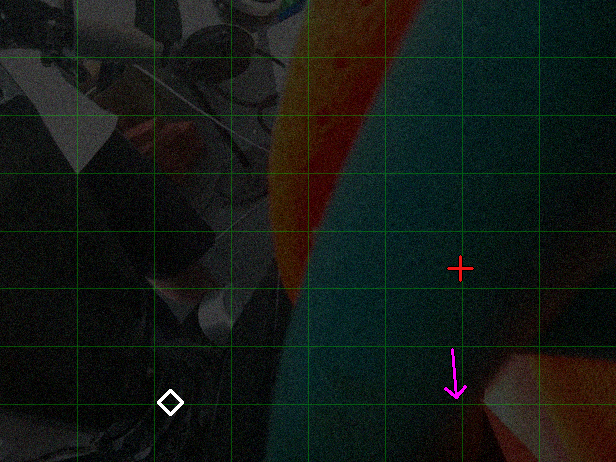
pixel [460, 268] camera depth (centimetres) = 5.1
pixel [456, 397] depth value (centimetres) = 5.7
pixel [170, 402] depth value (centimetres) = 26.5
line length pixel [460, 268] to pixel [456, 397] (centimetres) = 2.2
